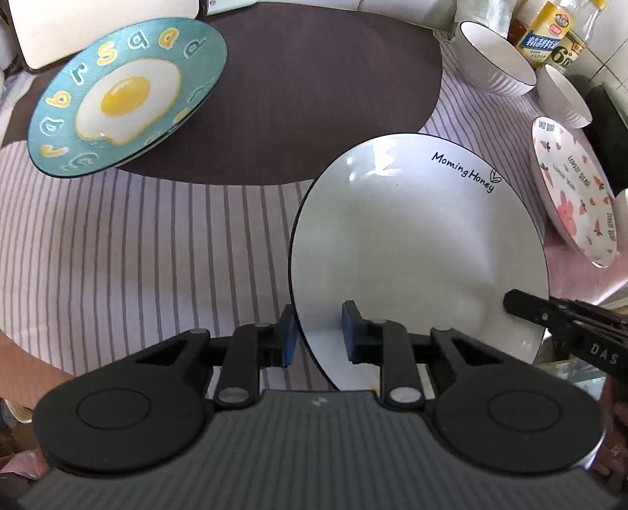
Camera distance of the point at column 461, row 128?
24.5 cm
Looking at this photo, what's the depth of the teal fried-egg plate at column 125, row 93?
18.8 cm
What's the distance to the dark brown mat at column 294, row 86 from the camera position?
22.1 cm
Is the point at column 132, row 327 farther from the camera than the point at column 243, row 83? True or false?
False
